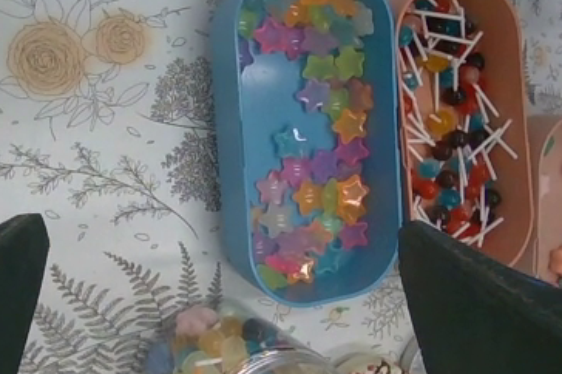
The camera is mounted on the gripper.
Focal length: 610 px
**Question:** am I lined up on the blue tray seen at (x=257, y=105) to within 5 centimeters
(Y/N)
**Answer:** N

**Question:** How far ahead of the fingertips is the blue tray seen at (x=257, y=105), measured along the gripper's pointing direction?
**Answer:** 173 millimeters

